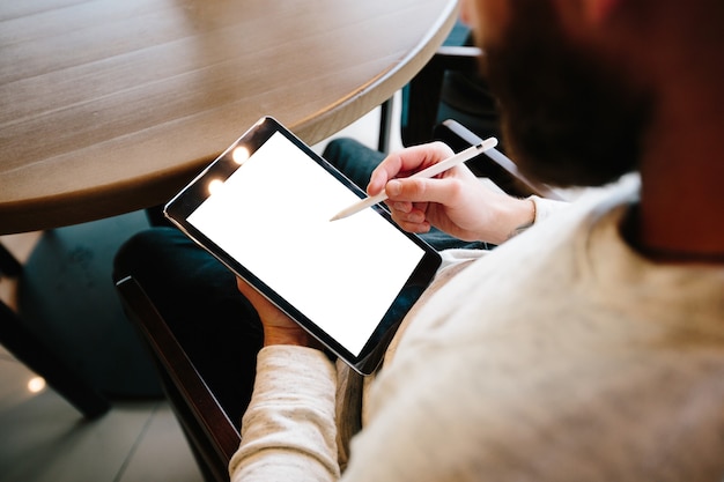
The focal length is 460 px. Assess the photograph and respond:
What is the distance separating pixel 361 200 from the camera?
1.90 feet

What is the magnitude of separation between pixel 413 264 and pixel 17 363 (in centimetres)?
103

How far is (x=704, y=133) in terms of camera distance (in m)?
0.22

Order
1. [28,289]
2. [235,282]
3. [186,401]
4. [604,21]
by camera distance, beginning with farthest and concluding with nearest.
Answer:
[28,289]
[235,282]
[186,401]
[604,21]

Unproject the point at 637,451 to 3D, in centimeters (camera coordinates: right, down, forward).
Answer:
(14, 11, 24)

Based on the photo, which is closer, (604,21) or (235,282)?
(604,21)

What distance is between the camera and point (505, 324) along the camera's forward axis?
0.26 metres

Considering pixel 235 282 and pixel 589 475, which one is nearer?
pixel 589 475

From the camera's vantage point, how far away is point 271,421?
45cm

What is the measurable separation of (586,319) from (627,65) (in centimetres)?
13

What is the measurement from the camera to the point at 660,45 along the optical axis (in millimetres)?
214

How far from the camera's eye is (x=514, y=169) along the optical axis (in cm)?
68

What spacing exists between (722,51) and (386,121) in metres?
0.99

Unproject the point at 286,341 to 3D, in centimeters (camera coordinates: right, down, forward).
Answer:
(-9, 12, 54)

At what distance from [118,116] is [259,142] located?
0.56 ft

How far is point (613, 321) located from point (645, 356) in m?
0.02

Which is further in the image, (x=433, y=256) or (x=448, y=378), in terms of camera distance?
(x=433, y=256)

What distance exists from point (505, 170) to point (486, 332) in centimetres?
48

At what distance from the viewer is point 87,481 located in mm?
922

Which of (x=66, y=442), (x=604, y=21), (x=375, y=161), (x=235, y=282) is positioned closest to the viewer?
(x=604, y=21)

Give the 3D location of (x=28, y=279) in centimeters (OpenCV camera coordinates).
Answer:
(-86, 10, 119)

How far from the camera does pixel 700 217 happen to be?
235 mm

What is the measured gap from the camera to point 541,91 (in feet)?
0.89
